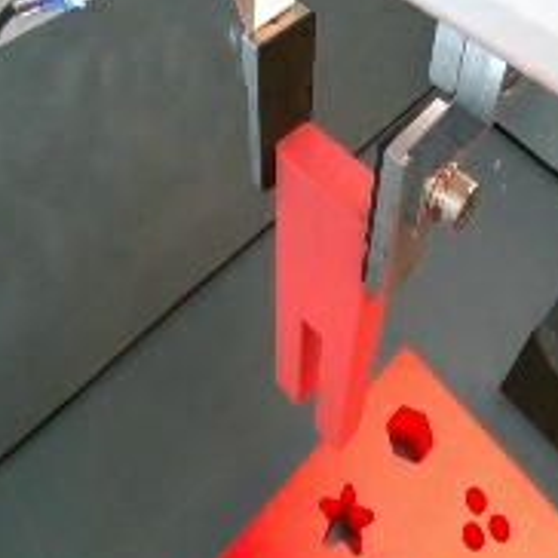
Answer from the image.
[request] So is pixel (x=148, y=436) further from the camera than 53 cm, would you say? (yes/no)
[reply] No.
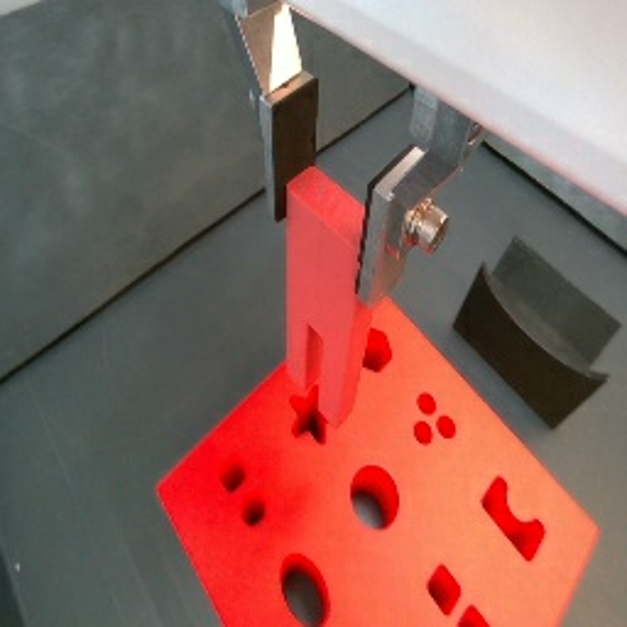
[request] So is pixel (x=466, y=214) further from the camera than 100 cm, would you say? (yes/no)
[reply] No.
